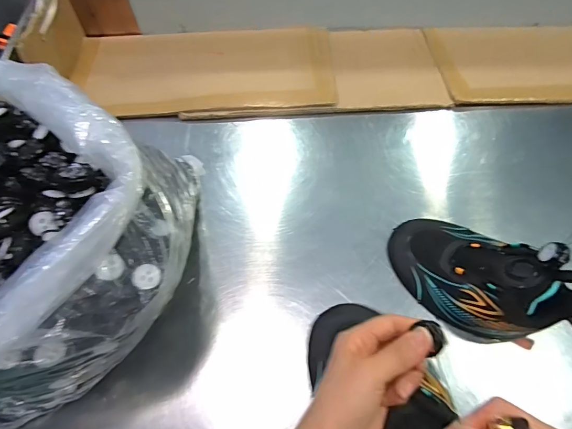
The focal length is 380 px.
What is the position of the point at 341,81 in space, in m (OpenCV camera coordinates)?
(0.094, -0.222, 0.635)

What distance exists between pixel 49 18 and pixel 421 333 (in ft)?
2.28

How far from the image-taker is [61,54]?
2.083 ft

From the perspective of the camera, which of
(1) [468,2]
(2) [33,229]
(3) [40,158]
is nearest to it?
(2) [33,229]

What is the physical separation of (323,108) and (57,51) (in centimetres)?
44.6

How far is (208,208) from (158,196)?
0.20 m

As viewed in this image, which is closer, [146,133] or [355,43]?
[146,133]

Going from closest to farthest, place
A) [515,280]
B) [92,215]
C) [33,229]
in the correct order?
[92,215] < [33,229] < [515,280]

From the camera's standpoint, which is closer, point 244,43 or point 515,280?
point 515,280

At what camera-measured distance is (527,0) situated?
890mm

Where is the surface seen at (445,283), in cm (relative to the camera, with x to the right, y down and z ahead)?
(17.8, 7.7, 41.8)

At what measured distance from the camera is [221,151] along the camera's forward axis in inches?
22.10

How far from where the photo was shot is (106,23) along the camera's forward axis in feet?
2.31

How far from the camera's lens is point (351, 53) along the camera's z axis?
67.8 cm

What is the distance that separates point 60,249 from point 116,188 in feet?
0.17

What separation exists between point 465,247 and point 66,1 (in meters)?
0.75

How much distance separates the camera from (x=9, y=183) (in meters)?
0.33

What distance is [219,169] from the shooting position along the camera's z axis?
551mm

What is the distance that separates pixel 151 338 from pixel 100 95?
1.283ft

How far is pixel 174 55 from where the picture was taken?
0.66 meters

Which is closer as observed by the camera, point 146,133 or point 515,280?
point 515,280

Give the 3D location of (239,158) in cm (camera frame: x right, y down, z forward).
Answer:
(-6.8, -8.3, 56.0)

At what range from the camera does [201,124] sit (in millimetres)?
580
